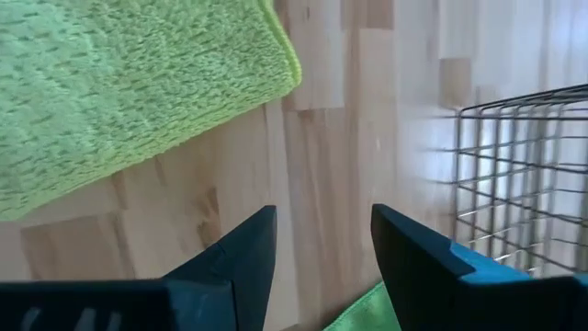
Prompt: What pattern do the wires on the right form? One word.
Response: Grid

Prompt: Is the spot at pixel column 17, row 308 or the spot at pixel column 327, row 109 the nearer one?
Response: The spot at pixel column 17, row 308

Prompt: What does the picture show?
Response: A black gripper is over a wood-look surface with a light green towel at the upper left, a wire basket on the right and a brighter green cloth at the bottom.

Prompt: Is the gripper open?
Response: Yes, it's open.

